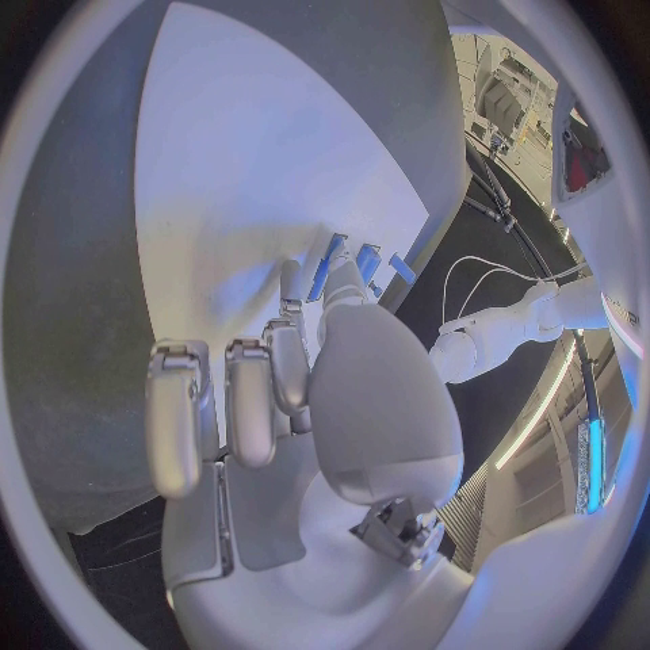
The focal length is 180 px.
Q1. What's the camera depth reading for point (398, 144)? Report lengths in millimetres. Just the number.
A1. 125

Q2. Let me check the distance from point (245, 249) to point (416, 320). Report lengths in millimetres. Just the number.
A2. 805

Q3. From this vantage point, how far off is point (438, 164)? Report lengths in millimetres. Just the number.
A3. 198

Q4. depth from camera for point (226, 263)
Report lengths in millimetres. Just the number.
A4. 93

